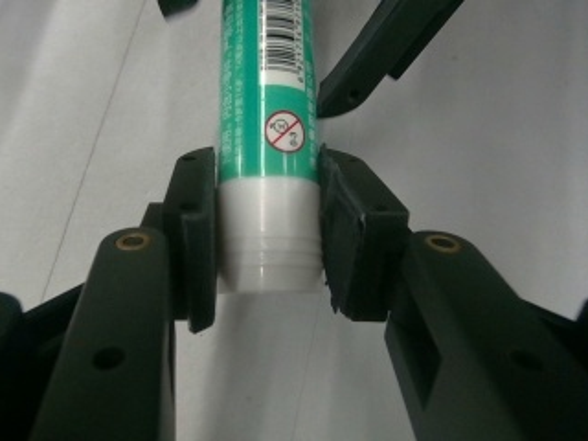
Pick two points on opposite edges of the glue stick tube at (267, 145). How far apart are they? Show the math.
True span ≈ 2.1 cm
Opposite edges: (220, 147), (316, 144)
Apparent span = √((316 - 220)² + (147 - 144)²) = 96 px
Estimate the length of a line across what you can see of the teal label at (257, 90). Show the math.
True span ≈ 2.1 cm
Opposite edges: (221, 90), (313, 90)
Apparent span = 313 - 221 = 92 px
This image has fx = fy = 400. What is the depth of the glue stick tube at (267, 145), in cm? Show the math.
Depth = focal length · true span / apparent span = 400 · 2.1 / 96 = 8.8 cm
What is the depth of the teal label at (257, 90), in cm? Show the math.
Depth = focal length · true span / apparent span = 400 · 2.1 / 92 = 9.1 cm
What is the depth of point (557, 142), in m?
0.145
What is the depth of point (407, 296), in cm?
7.3
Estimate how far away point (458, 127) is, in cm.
14.7
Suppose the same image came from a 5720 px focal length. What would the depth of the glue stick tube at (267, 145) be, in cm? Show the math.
Depth = focal length · true span / apparent span = 5720 · 2.1 / 96 = 125.1 cm
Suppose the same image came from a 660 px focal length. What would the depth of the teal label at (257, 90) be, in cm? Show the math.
Depth = focal length · true span / apparent span = 660 · 2.1 / 92 = 15.1 cm
